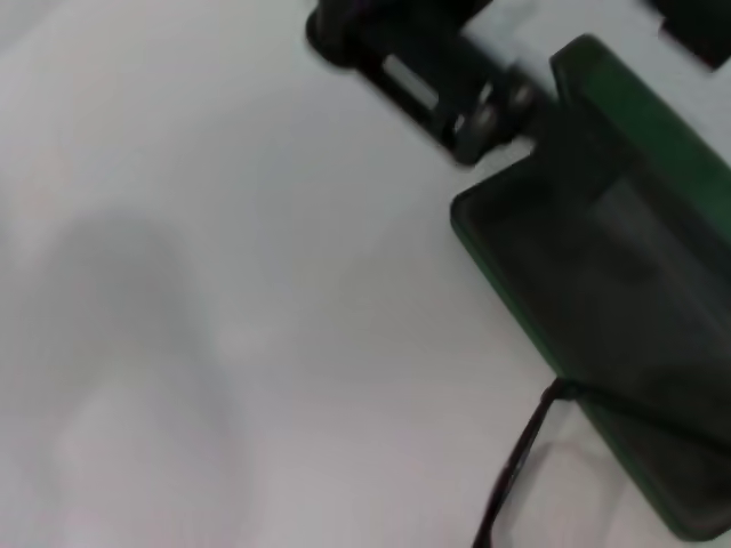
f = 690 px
<question>Say the depth of the case near (617,263).</question>
<answer>Roughly 11.4 in from the viewpoint.</answer>
<question>Tell me the distance from the camera to the spot at (283,34).</question>
<answer>The camera is 14.6 in from the spot at (283,34).</answer>
<question>Now determine: the spot at (267,79) or the spot at (527,404), which is farther from the camera?</question>
<answer>The spot at (267,79) is deeper.</answer>
<question>Compute the depth of the spot at (360,280) in camera coordinates.</question>
<answer>Approximately 12.3 in.</answer>
<question>What's the camera's distance to the spot at (41,477)?</question>
<answer>11.5 in.</answer>
<question>Which is farther out, the spot at (330,497) or the spot at (274,232)?</question>
<answer>The spot at (274,232) is further.</answer>
<question>What's the spatial distance between the spot at (267,79) and the spot at (274,232)?</question>
<answer>It comes to 3.5 in.</answer>
